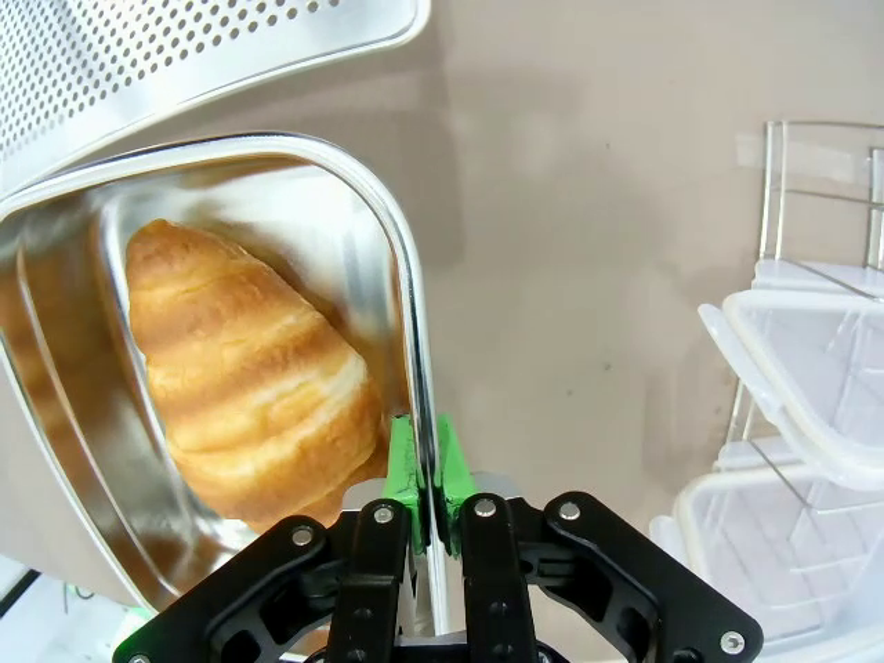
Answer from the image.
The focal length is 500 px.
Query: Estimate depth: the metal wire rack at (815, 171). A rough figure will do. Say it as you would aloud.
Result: two hundred twenty-five millimetres
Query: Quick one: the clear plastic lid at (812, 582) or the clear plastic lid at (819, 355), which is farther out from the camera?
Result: the clear plastic lid at (812, 582)
